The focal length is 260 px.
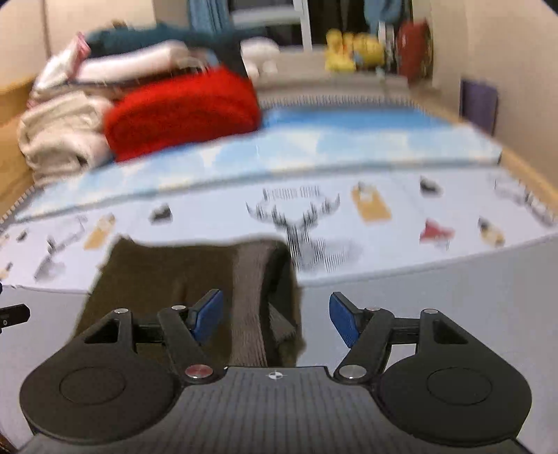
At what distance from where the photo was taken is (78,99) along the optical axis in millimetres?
725

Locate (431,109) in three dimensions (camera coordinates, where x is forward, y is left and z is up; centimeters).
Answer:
(99.7, -74.8, 60.1)

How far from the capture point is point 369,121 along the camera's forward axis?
906mm

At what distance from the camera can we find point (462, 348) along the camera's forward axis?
5.7 centimetres

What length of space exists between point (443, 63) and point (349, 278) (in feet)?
4.480

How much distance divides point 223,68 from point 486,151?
1.003 meters

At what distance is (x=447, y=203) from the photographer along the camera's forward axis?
48.8cm

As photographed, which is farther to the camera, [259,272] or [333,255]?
[333,255]

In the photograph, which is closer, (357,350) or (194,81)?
(357,350)

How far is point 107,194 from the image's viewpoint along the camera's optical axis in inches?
26.41

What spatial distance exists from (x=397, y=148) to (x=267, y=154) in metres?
0.391

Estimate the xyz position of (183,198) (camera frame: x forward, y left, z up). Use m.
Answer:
(0.606, 0.226, 0.086)

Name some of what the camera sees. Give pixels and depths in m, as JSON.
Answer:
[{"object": "pants", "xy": [167, 275], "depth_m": 0.333}, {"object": "striped waistband", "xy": [249, 307], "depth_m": 0.264}, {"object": "grey panel", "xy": [435, 297], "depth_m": 0.321}]

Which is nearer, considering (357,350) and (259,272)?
(357,350)

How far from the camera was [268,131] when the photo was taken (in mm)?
854

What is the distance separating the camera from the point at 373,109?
40.79 inches

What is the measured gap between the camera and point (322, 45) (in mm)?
1704

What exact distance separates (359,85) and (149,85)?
1.005 meters
